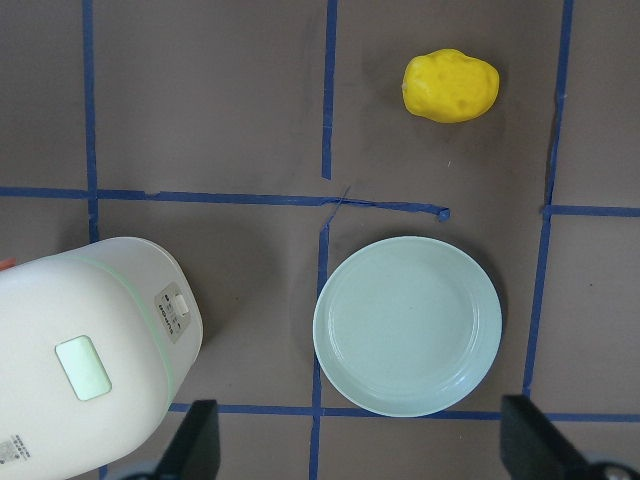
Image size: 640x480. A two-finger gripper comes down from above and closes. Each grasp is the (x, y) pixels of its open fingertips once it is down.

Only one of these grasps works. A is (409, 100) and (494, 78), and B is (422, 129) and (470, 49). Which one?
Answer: B

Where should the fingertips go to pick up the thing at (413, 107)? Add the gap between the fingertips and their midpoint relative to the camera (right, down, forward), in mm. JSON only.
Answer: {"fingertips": [[432, 132], [462, 44]], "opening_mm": 86, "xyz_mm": [117, -144, 448]}

